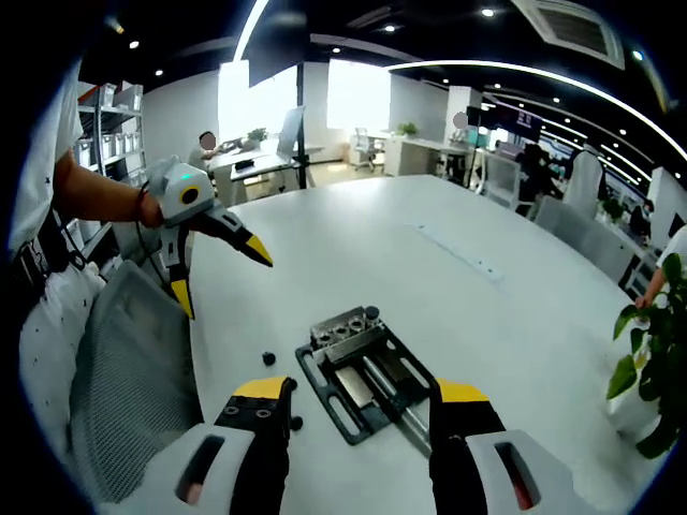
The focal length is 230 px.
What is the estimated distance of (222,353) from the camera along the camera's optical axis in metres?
0.283

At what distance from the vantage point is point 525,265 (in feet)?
1.630

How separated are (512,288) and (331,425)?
45.1 cm

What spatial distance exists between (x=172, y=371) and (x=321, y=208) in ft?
1.973

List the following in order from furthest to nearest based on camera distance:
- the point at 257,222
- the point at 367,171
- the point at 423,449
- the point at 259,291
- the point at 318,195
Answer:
the point at 367,171 → the point at 318,195 → the point at 257,222 → the point at 259,291 → the point at 423,449

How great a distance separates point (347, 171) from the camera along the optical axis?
13.317 feet

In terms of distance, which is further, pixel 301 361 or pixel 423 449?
pixel 301 361

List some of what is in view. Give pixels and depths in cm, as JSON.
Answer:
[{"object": "dark vise", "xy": [365, 373], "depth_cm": 25.1}]

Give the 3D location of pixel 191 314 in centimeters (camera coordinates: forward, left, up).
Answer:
(21.9, 19.5, -5.0)

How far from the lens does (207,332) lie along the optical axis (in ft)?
1.014

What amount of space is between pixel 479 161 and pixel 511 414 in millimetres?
4241

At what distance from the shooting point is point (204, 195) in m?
0.235

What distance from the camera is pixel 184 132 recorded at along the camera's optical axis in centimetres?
253.0

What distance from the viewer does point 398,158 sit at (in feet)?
11.520

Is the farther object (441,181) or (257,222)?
(441,181)

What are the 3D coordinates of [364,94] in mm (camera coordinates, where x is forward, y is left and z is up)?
(3740, -201, 3769)

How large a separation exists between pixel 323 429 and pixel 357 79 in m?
5.311

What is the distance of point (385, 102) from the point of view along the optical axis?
401.8cm
